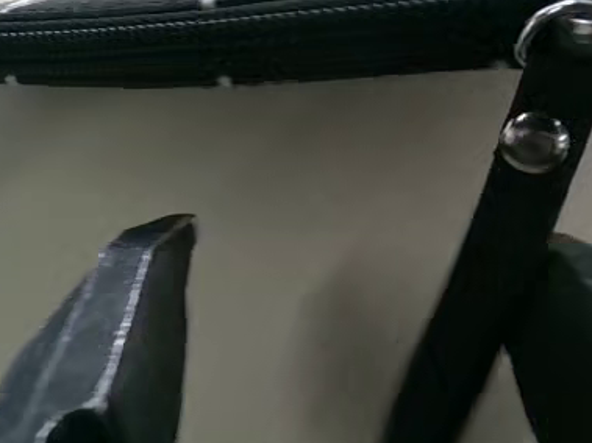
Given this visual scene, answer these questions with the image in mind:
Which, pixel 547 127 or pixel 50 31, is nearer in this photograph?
pixel 547 127

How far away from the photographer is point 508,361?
100 mm

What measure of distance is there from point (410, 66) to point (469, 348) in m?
0.041

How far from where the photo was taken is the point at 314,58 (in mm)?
90

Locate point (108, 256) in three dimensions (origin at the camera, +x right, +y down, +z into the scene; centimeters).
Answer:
(-2.3, 0.4, 7.7)

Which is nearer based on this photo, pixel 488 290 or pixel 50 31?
pixel 488 290

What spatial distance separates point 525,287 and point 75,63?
8.7 centimetres

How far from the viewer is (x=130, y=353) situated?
0.213 feet

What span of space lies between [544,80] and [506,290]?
28mm

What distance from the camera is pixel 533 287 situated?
0.286 ft

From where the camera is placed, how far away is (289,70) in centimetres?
9.4

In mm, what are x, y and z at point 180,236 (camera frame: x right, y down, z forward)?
(-17, 2, 91)

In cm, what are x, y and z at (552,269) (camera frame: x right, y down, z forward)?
(3.5, 0.6, 8.4)

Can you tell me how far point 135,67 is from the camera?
10.6 centimetres

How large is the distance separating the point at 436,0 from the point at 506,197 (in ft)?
0.089

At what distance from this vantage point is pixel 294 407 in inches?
4.31

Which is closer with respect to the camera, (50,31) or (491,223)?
(491,223)

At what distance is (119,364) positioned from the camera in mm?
62

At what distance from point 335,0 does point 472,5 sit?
0.76 inches

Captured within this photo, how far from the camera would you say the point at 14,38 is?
0.393 ft
